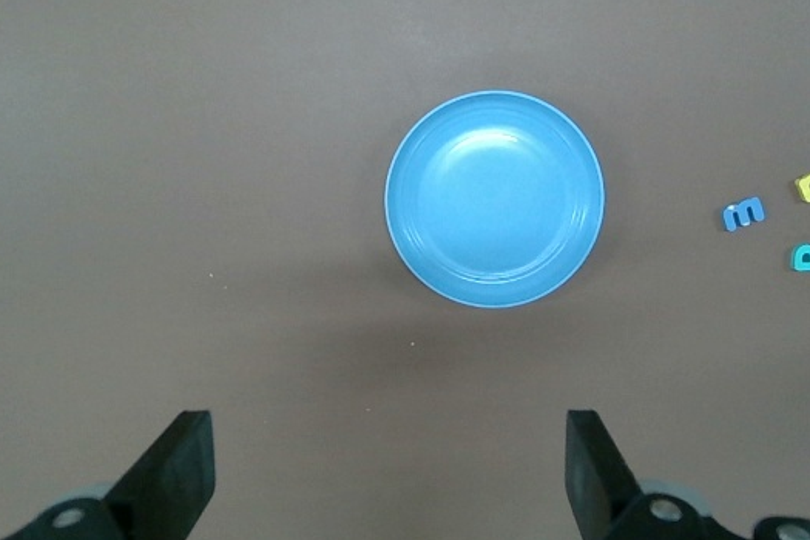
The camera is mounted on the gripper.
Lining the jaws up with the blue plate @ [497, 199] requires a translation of 7 centimetres to the right and 3 centimetres up.
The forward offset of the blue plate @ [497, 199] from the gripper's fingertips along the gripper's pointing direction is 40 centimetres.
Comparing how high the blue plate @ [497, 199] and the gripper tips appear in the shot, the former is higher.
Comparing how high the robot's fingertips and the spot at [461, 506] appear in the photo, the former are higher.
